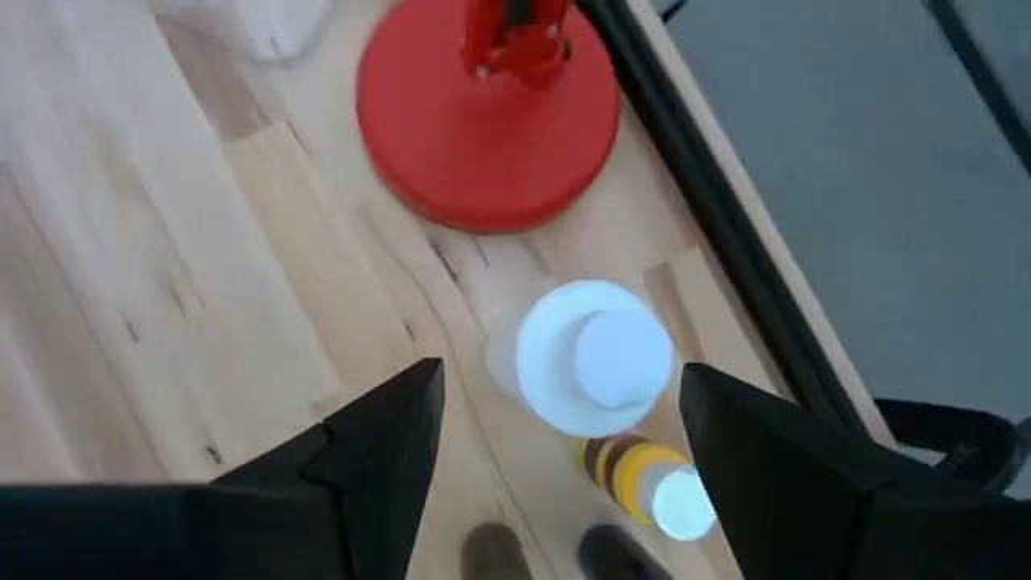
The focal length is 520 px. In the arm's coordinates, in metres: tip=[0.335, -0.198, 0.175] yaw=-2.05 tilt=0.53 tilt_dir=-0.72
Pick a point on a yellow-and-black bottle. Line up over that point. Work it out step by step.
Yellow-and-black bottle: at (646, 474)
Going straight down, the gripper lands at: (525, 378)
Offset right in the image ≈ 0.059 m
Offset up in the image ≈ -0.039 m
Image right, in the arm's axes = (cos(yaw), sin(yaw)) = (cos(-2.05), sin(-2.05)) = (-0.461, -0.887)
Image up, in the arm's axes = (-sin(yaw), cos(yaw)) = (0.887, -0.461)
Move = offset right × image right + offset up × image up = 0.059 × (-0.461, -0.887) + (-0.039) × (0.887, -0.461) = (-0.062, -0.034) m
New position = tip + move = (0.335, -0.198) + (-0.062, -0.034) = (0.273, -0.232) m
Length of the move = √((-0.062)² + (-0.034)²) = 0.071 m
Lined up before moving (within 0.02 m)? 0.071 ≥ 0.02, so no
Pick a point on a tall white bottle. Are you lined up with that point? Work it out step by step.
Tall white bottle: at (595, 358)
Going straight down, the gripper lands at: (525, 378)
Offset right in the image ≈ 0.016 m
Offset up in the image ≈ 0.006 m
Image right, in the arm's axes = (cos(yaw), sin(yaw)) = (cos(-2.05), sin(-2.05)) = (-0.461, -0.887)
Image up, in the arm's axes = (-sin(yaw), cos(yaw)) = (0.887, -0.461)
Move = offset right × image right + offset up × image up = 0.016 × (-0.461, -0.887) + 0.006 × (0.887, -0.461) = (-0.002, -0.017) m
New position = tip + move = (0.335, -0.198) + (-0.002, -0.017) = (0.333, -0.215) m
Length of the move = √((-0.002)² + (-0.017)²) = 0.017 m
Lined up (within 0.02 m)? 0.017 < 0.02, so yes
